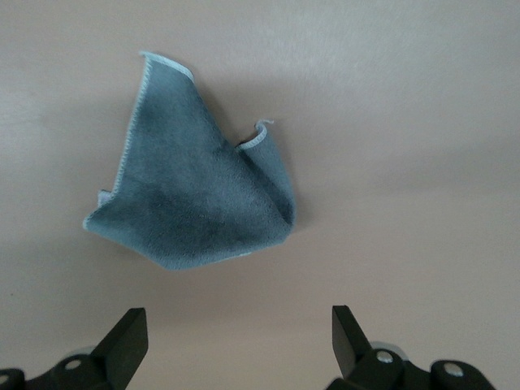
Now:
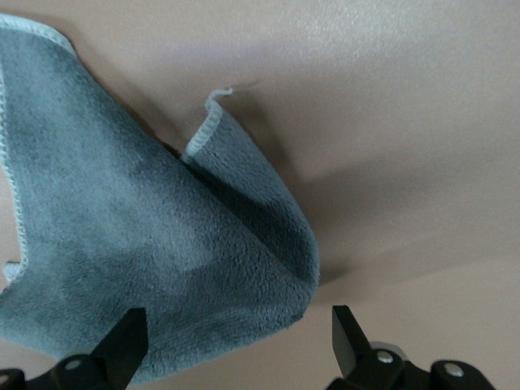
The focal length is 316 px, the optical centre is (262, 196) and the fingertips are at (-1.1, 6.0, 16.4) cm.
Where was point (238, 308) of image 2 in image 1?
[253, 231]
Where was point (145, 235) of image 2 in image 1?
[206, 186]
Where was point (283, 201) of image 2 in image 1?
[285, 181]
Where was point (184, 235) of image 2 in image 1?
[233, 188]
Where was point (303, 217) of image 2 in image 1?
[292, 192]
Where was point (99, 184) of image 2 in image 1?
[187, 153]
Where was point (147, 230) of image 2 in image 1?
[209, 183]
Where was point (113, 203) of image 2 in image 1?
[193, 165]
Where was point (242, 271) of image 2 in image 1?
[259, 215]
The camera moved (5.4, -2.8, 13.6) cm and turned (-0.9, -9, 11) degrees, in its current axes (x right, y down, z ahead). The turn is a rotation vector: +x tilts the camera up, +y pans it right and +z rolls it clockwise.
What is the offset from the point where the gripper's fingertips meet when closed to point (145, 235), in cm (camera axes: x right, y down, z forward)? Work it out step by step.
Same point in image 1: (206, 186)
Lens distortion: small
With the camera's turn undone = (206, 186) rotated by (0.9, 9, -11) degrees = (255, 187)
Disparity in x = 255 - 145 = 110 px
Pixels from centre = 255 - 262 = -7 px
Depth = (focal length · move right - pixels from centre · move ahead) / disparity = (316 · 5.4 - (-7) · 13.6) / 110 = (1706.4 - (-95.2)) / 110 = 1801.6 / 110 = 16.4 cm
Right of the camera = (x - centre x) · depth / focal length = (145 - 262) · 16.4 / 316 = -6.1 cm
Down from the camera = (y - centre y) · depth / focal length = (235 - 196) · 16.4 / 316 = 2.0 cm
Offset = (right, down, depth) - fingertips = (-6.1, 2.0, 16.4) - (-1.1, 6.0, 16.4) = (-5.0, -4.0, 0.0) cm
Between the fingers? no
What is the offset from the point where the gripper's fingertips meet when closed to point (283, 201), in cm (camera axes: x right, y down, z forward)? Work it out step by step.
Same point in image 1: (285, 181)
Lens distortion: small
With the camera's turn undone = (285, 181) rotated by (0.9, 9, -11) degrees = (332, 167)
Disparity in x = 332 - 283 = 49 px
Pixels from centre = 332 - 262 = 70 px
Depth = (focal length · move right - pixels from centre · move ahead) / disparity = (316 · 5.4 - 70 · 13.6) / 49 = (1706.4 - 952) / 49 = 754.4 / 49 = 15.4 cm
Right of the camera = (x - centre x) · depth / focal length = (283 - 262) · 15.4 / 316 = 1.0 cm
Down from the camera = (y - centre y) · depth / focal length = (201 - 196) · 15.4 / 316 = 0.2 cm
Offset = (right, down, depth) - fingertips = (1.0, 0.2, 15.4) - (-1.1, 6.0, 16.4) = (2.1, -5.8, -1.0) cm
Between the fingers? no
